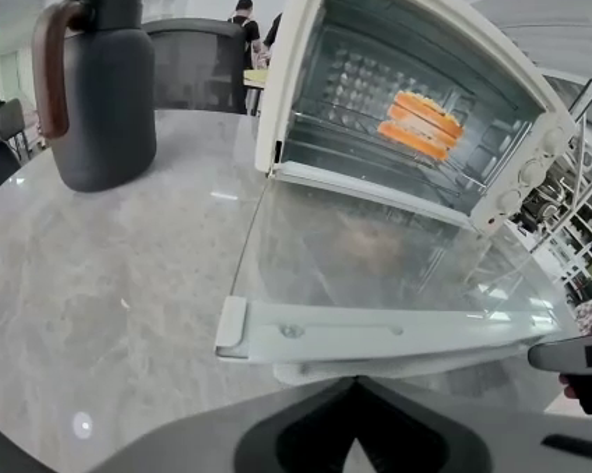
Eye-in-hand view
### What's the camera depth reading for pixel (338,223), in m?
~0.241 m

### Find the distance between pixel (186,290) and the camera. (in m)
~0.152 m

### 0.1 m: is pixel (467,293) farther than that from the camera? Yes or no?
Yes

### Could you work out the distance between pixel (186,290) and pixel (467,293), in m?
~0.284 m

